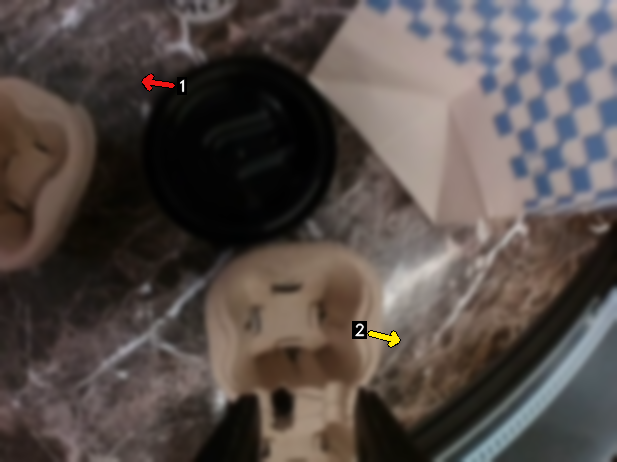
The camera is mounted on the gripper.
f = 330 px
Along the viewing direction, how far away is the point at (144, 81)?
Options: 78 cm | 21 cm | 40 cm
21 cm
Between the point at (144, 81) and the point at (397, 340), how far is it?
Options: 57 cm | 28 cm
28 cm
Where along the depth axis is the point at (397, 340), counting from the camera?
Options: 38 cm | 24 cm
24 cm
